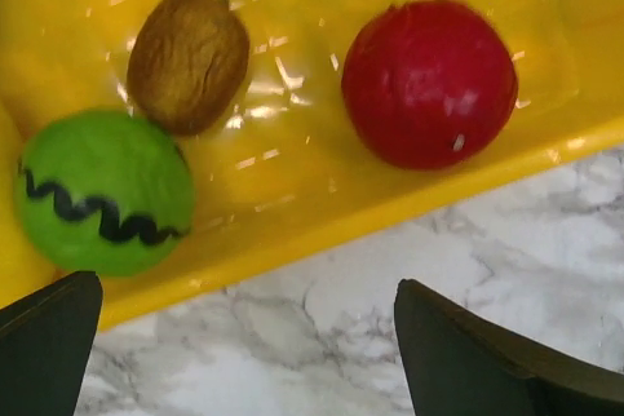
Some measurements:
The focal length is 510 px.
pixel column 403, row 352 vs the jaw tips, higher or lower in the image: lower
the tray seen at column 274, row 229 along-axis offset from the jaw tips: 0.076 meters
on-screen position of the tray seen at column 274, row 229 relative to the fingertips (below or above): above
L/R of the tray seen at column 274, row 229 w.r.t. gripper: right
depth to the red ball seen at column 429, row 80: 0.199 meters
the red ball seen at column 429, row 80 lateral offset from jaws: right by 0.072 meters
